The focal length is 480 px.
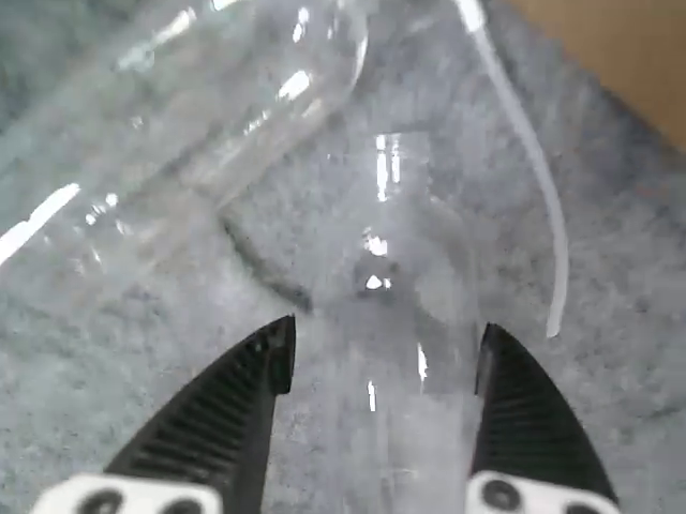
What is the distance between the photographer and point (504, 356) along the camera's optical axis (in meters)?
0.113

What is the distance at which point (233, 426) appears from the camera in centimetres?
9.3

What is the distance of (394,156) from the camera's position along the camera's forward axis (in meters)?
0.136

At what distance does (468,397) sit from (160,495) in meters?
0.106

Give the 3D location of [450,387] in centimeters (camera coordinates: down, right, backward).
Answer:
(4.1, 3.1, -15.5)

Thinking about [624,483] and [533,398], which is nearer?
[533,398]

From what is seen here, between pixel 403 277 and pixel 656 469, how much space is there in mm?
112

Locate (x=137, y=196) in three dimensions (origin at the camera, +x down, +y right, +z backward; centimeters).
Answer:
(-1.7, -6.1, -13.7)

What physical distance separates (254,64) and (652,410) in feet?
0.532

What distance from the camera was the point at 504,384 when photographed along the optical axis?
103 millimetres

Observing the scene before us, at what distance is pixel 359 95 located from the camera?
0.132 metres

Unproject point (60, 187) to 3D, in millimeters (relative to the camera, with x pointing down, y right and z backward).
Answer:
(-20, -81, -135)

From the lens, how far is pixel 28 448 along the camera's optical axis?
0.518ft

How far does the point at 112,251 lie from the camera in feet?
0.461

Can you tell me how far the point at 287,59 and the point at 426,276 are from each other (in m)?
0.072

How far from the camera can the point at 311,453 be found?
0.527 ft

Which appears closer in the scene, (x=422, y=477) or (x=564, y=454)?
(x=564, y=454)

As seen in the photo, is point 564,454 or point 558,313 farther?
point 558,313

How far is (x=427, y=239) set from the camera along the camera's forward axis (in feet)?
0.465

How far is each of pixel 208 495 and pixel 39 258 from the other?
3.99 inches
